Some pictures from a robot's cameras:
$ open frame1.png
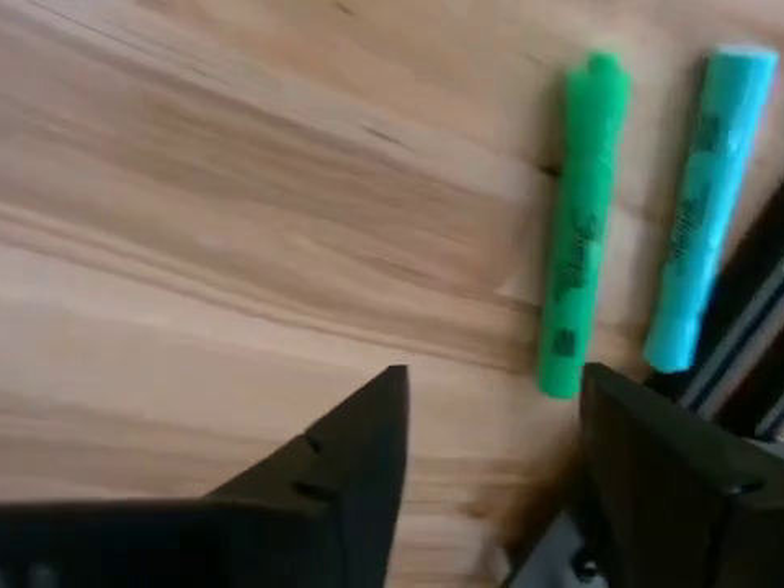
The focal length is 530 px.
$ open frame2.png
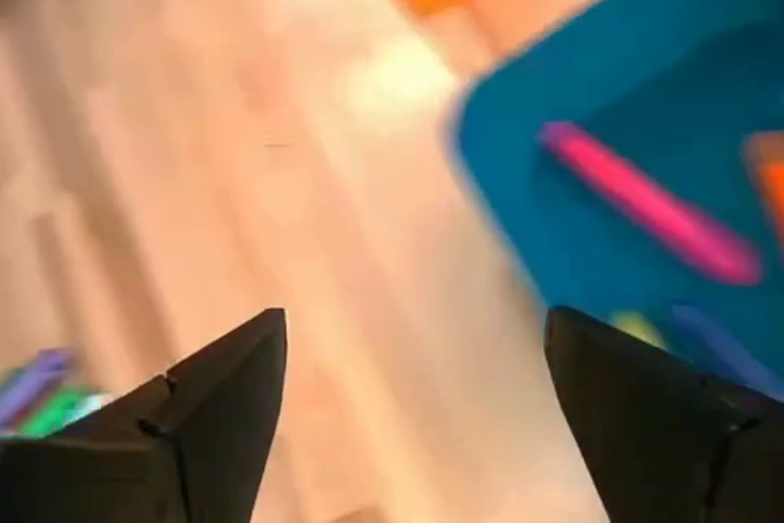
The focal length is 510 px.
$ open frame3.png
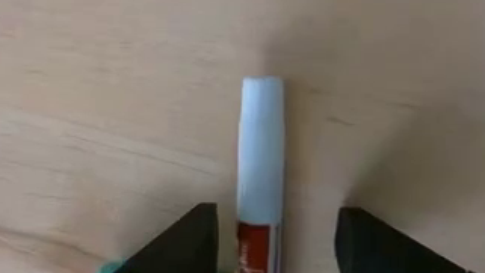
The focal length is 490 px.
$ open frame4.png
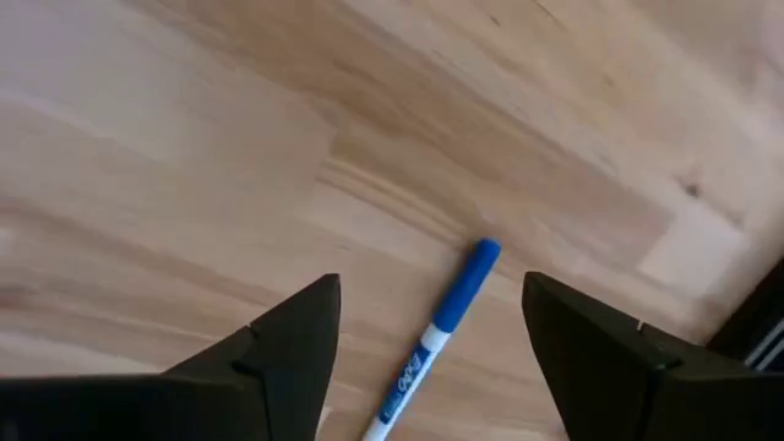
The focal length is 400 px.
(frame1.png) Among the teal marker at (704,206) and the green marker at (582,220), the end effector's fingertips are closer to the green marker.
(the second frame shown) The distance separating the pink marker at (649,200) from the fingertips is 124 mm.
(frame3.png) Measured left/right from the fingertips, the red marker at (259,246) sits 7 mm to the left.
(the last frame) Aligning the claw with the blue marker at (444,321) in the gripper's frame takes 12 mm to the right and 59 mm down.
